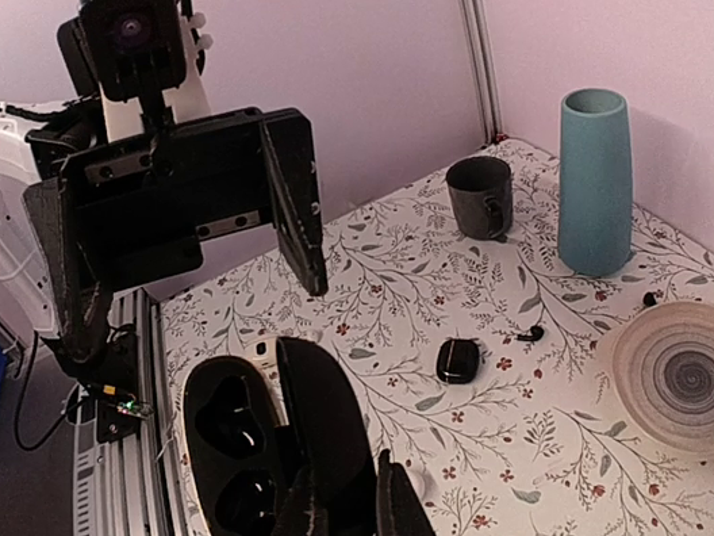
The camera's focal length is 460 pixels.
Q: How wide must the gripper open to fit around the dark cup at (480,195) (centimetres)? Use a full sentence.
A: The dark cup at (480,195) has a width of 8.4 cm.
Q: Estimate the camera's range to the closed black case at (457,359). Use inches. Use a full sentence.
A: In this image, the depth of the closed black case at (457,359) is roughly 18.3 in.
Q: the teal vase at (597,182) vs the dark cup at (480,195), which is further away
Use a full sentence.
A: Ranking the teal vase at (597,182) and the dark cup at (480,195) by depth, the farther comes out as the dark cup.
